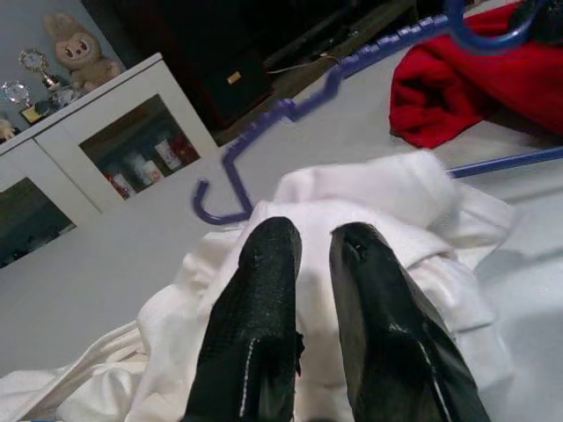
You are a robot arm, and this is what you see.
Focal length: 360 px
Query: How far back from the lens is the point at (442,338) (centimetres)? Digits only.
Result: 6.1
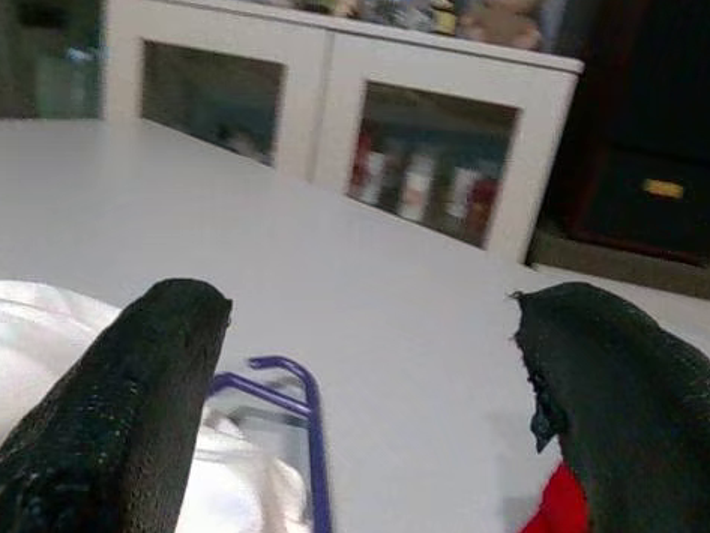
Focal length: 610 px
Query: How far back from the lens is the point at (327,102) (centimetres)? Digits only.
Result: 100.2
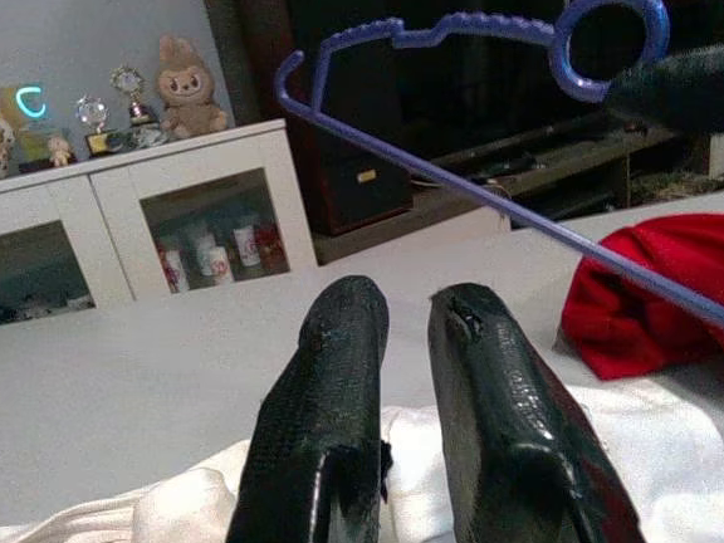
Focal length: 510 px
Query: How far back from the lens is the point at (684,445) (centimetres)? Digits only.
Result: 23.7
